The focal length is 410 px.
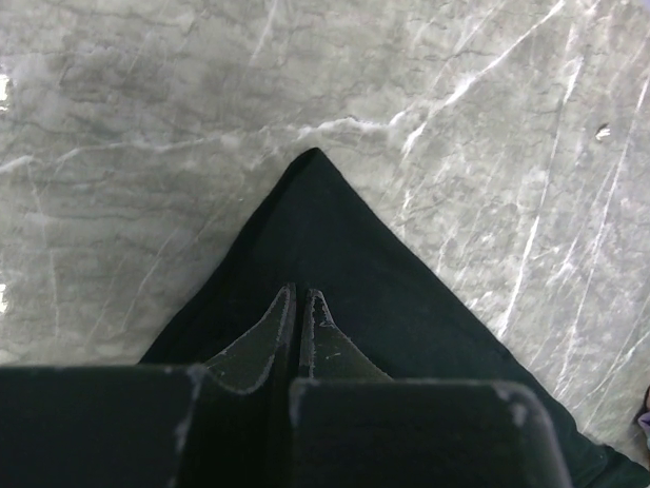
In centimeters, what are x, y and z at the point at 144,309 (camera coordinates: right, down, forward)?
(-7.7, 2.8, 17.5)

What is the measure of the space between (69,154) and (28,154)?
1.2 cm

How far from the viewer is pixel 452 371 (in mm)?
297

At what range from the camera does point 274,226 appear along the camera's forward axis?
0.197 m

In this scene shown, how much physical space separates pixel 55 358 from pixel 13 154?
0.263ft

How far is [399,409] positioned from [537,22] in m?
0.291

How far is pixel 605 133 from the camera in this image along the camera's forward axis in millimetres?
316

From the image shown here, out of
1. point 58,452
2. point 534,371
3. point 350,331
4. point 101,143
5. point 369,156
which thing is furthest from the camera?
point 534,371

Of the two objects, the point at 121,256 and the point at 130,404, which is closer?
the point at 130,404

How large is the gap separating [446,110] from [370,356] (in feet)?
0.495

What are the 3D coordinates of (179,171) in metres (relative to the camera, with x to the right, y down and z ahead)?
(-0.059, -0.030, 0.168)

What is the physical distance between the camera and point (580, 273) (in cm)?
35.9

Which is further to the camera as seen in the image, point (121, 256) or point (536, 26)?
point (536, 26)

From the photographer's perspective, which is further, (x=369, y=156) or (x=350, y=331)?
(x=350, y=331)

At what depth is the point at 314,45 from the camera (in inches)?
7.20

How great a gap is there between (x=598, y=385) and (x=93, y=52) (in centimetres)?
53.6

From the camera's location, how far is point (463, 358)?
300 millimetres

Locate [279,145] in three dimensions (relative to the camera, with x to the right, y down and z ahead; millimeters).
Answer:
(-21, -44, 187)

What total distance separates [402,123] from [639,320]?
0.419m

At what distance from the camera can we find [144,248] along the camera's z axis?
0.553 feet

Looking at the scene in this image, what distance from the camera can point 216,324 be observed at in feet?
0.635

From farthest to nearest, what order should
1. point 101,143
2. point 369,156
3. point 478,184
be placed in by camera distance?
point 478,184
point 369,156
point 101,143

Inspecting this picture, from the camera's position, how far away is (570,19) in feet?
0.867
